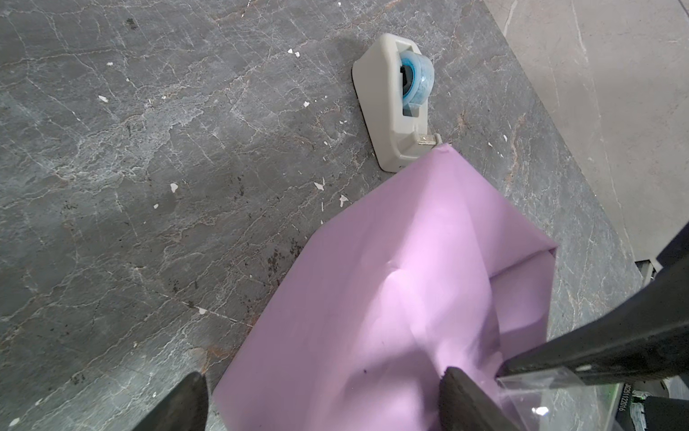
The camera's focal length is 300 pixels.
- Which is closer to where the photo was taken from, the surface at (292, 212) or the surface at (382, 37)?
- the surface at (292, 212)
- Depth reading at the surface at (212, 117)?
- 22cm
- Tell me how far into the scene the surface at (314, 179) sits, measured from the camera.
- 25cm
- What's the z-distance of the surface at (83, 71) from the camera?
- 18cm
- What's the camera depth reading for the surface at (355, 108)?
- 31cm
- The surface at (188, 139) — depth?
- 21cm
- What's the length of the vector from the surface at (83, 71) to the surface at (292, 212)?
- 16cm
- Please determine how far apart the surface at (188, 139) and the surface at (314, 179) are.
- 10cm
